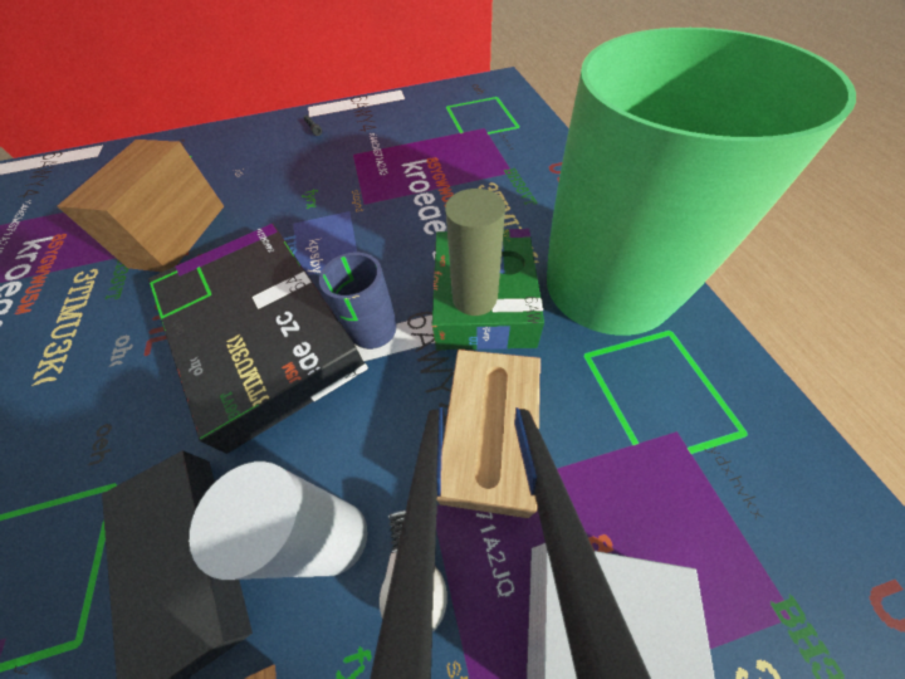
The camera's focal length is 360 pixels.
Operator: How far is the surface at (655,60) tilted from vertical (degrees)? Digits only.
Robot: 0
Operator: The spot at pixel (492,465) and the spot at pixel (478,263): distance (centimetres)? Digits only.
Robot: 8.8
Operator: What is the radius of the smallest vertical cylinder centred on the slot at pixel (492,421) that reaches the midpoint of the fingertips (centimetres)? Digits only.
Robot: 1.1
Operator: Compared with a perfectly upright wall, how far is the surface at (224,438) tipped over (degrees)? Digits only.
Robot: 0
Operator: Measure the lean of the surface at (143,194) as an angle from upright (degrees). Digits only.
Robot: 0
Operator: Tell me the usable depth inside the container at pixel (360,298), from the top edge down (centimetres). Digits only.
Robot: 4.1
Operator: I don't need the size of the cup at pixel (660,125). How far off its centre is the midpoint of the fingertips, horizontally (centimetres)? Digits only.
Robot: 14.0
